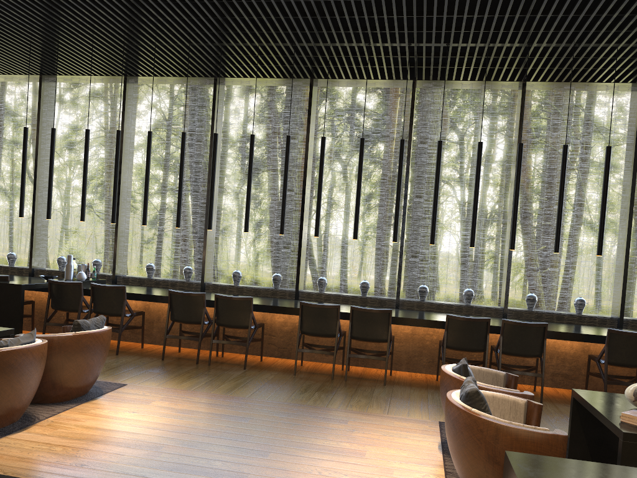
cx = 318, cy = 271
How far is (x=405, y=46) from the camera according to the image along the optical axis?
6.62 metres

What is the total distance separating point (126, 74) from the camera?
28.3ft

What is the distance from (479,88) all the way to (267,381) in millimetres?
5066

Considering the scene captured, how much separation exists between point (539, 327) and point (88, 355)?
14.3 feet

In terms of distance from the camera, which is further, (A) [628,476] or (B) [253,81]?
(B) [253,81]

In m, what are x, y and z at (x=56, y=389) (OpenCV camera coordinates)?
(-2.12, 0.95, 4.45)

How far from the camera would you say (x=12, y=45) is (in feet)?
25.2

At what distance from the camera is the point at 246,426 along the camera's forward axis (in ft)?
14.0

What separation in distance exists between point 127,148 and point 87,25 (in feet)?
7.56

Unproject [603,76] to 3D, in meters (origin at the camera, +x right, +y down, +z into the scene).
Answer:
(3.80, -2.59, 7.34)

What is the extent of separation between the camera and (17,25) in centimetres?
691

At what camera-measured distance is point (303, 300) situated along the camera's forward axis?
829 cm

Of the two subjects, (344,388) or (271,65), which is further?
(271,65)

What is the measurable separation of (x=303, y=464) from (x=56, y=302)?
15.0 feet

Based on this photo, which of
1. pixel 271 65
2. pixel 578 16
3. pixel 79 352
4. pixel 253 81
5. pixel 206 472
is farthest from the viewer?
pixel 253 81

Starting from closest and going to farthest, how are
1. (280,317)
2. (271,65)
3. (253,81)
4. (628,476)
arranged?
1. (628,476)
2. (280,317)
3. (271,65)
4. (253,81)

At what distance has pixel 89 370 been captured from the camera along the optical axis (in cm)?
459

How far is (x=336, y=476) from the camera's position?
11.2ft

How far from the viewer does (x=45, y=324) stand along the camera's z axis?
22.1 feet

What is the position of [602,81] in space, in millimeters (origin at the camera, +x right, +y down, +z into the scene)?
(3804, -2541, 7377)

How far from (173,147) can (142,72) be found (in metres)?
1.19

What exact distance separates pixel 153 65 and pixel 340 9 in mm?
3213

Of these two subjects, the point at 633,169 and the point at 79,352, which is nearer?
the point at 79,352
